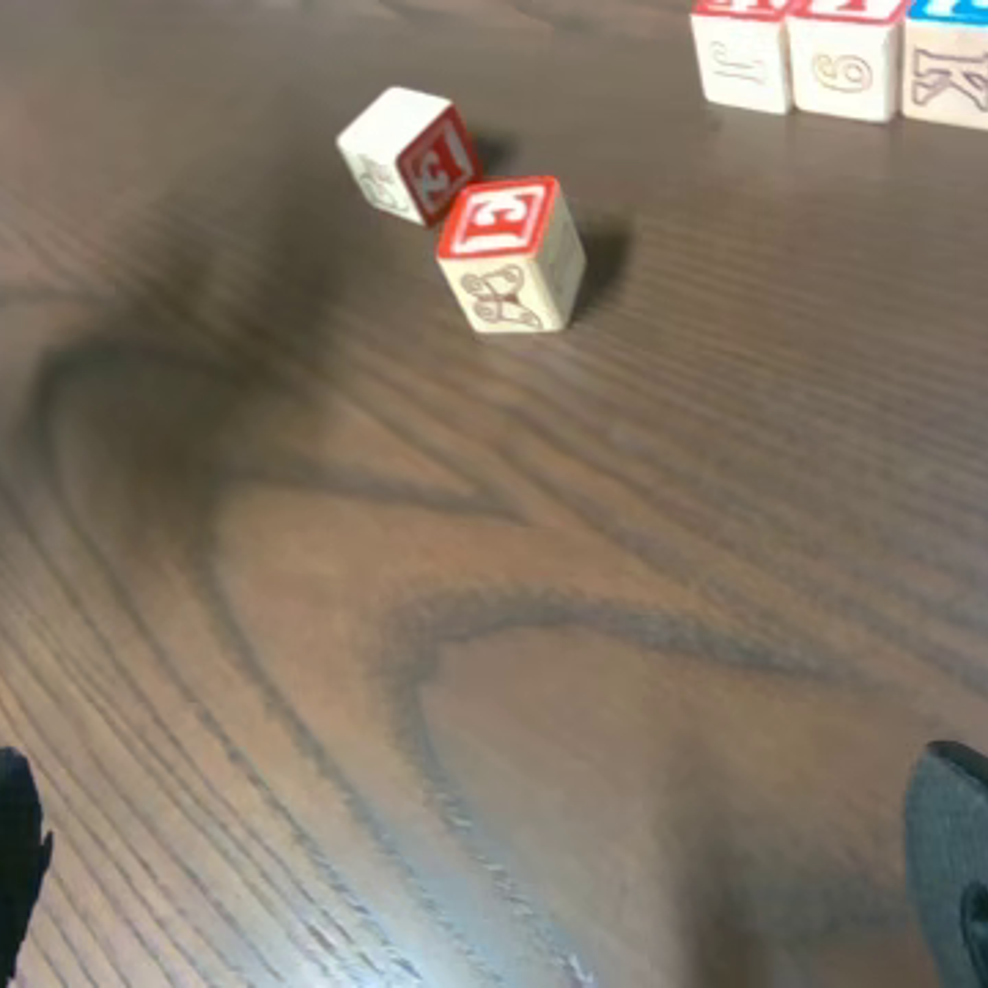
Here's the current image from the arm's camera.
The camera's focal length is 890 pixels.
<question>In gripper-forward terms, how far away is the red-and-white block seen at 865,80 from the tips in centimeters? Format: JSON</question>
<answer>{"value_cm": 19.7}</answer>
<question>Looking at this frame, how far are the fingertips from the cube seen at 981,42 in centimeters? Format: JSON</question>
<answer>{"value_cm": 23.1}</answer>
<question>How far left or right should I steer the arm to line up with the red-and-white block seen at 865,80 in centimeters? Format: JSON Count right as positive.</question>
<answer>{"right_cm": 11.1}</answer>
